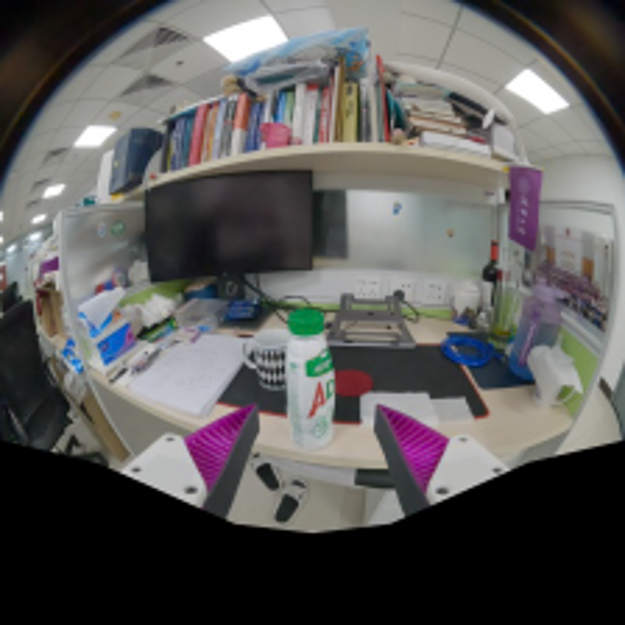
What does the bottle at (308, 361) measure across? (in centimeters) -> 4.9 cm
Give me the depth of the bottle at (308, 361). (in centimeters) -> 24.9 cm
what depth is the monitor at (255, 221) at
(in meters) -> 0.700 m
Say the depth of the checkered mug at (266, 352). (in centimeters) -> 41.2 cm
